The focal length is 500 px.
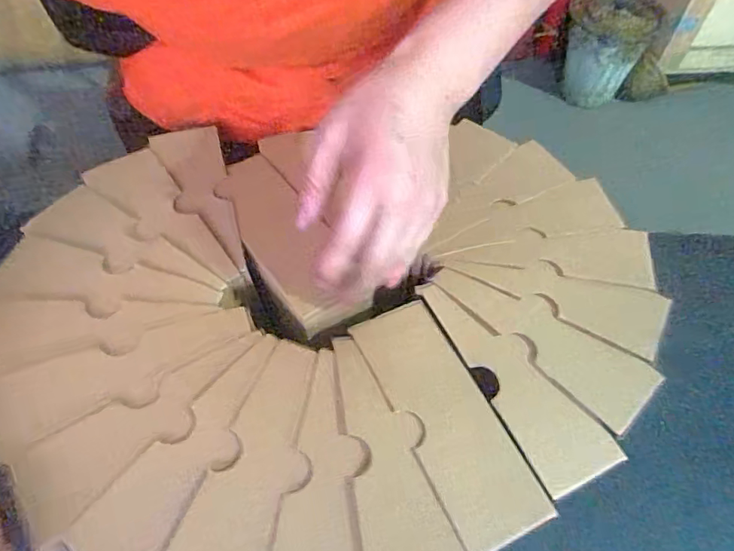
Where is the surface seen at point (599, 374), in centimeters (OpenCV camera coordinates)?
(15.4, 6.5, 31.7)

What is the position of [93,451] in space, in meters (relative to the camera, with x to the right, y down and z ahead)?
(-0.156, 0.101, 0.283)

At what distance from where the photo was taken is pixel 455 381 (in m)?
0.313

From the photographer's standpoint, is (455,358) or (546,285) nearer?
(455,358)

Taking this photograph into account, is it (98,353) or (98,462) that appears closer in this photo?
(98,462)

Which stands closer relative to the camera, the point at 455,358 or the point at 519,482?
the point at 519,482

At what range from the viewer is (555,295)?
0.351m

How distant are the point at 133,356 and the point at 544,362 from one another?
0.266 meters

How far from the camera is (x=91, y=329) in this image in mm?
333

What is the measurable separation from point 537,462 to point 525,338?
83 mm

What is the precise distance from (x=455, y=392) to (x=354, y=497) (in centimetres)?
9.0

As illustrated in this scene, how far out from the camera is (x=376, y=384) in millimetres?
308

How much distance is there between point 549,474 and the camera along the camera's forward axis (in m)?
0.278

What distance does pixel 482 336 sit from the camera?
33.0 cm

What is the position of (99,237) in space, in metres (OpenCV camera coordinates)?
(-0.194, -0.026, 0.377)

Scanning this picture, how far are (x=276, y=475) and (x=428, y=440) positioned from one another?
0.090 metres

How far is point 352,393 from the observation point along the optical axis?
1.000 feet

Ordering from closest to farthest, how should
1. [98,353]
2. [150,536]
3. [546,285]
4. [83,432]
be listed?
1. [150,536]
2. [83,432]
3. [98,353]
4. [546,285]

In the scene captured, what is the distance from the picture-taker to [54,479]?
10.90 inches

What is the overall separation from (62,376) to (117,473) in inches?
2.90

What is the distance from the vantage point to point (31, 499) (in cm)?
27.1

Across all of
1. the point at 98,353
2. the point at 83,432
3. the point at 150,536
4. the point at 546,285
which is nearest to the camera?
the point at 150,536

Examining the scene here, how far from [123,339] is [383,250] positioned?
0.588 feet
